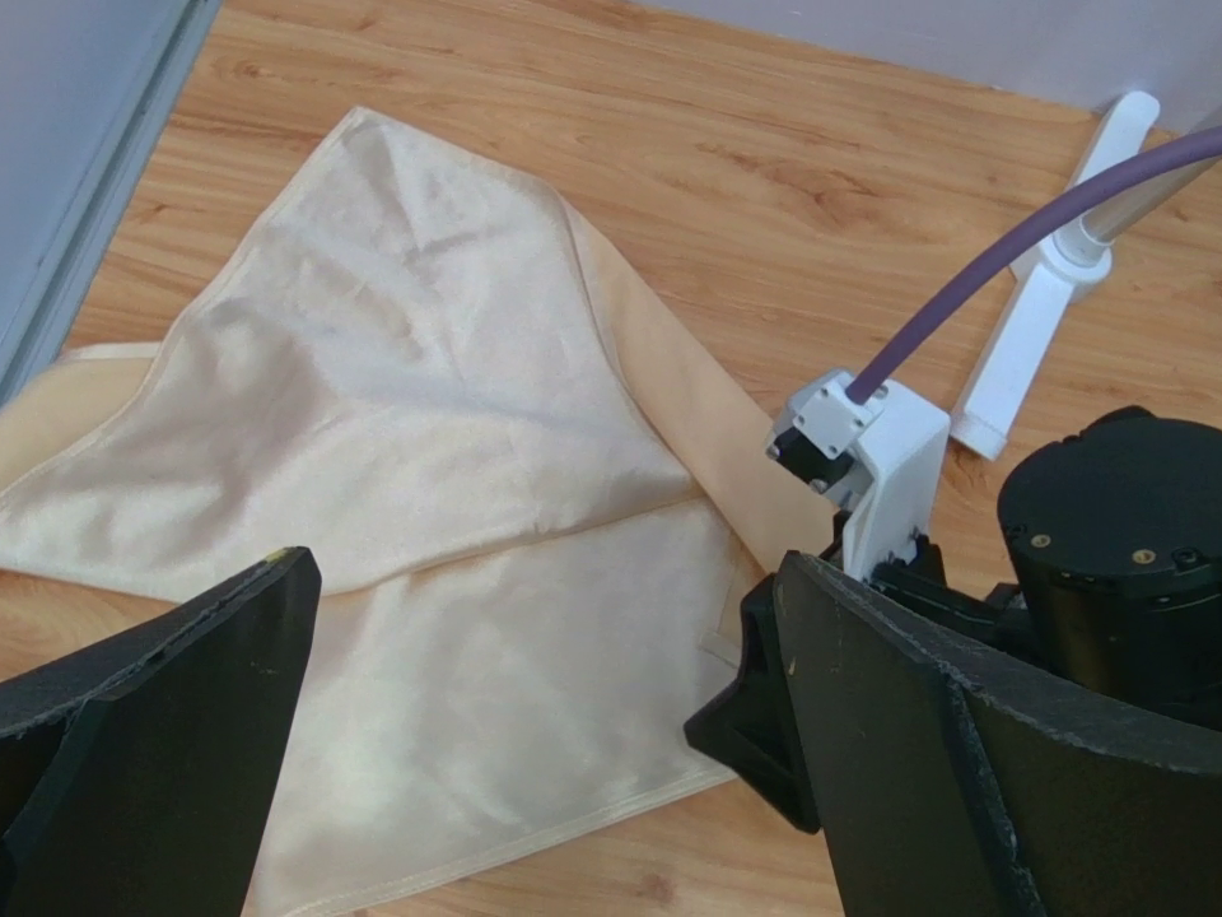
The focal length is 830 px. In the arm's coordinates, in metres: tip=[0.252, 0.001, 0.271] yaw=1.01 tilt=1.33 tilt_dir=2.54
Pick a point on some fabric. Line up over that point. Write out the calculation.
Fabric: pixel (428, 403)
Where the gripper would land: (471, 750)
Offset right in the image ≈ -0.033 m
Offset up in the image ≈ 0.182 m
Image right, in the arm's axes = (cos(yaw), sin(yaw)) = (cos(1.01), sin(1.01)) = (0.532, 0.847)
Image up, in the arm's axes = (-sin(yaw), cos(yaw)) = (-0.847, 0.532)
Move = offset right · image right + offset up · image up = -0.033 · (0.532, 0.847) + 0.182 · (-0.847, 0.532) = (-0.172, 0.069) m
New position = tip + move = (0.252, 0.001) + (-0.172, 0.069) = (0.080, 0.070) m
Distance to move = √((-0.172)² + 0.069²) = 0.185 m
Lined up already (within 0.02 m)? 0.185 ≥ 0.02, so no
